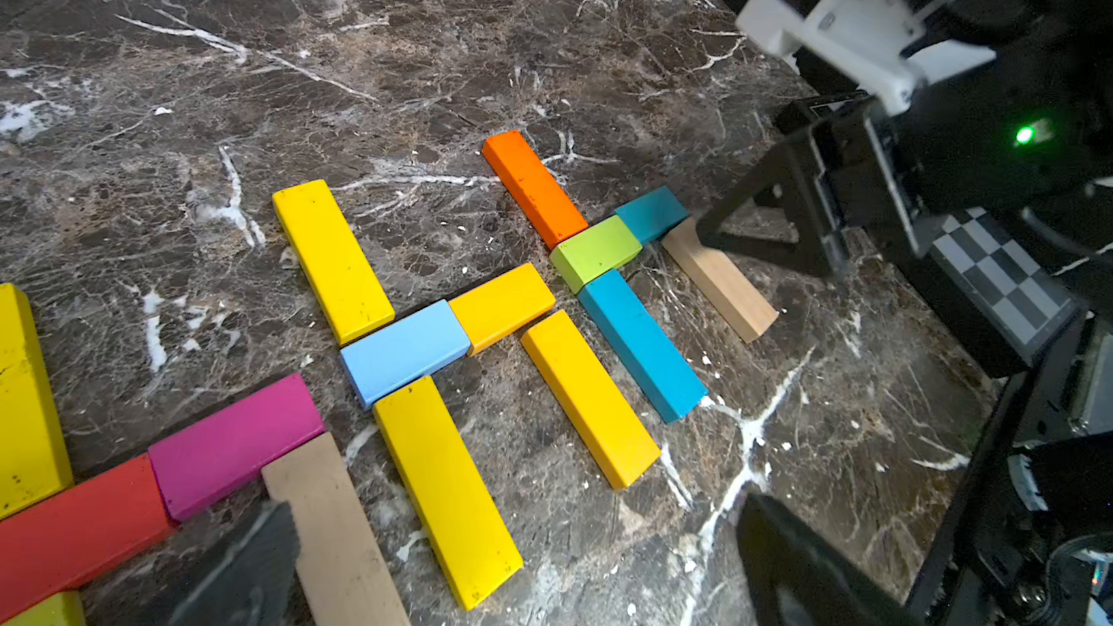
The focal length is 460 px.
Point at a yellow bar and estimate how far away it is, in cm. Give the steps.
Position in the image: (444, 489)
Edges: (415, 509), (482, 477)
Span in the image = sqrt((482 - 415)**2 + (509 - 477)**2) = 74 px
Actual span ~ 3.2 cm
Distance = focal length * actual span / span in the image = 460 * 3.2 / 74 = 19.9 cm
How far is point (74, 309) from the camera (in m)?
0.21
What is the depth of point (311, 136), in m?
0.30
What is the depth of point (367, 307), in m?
0.24
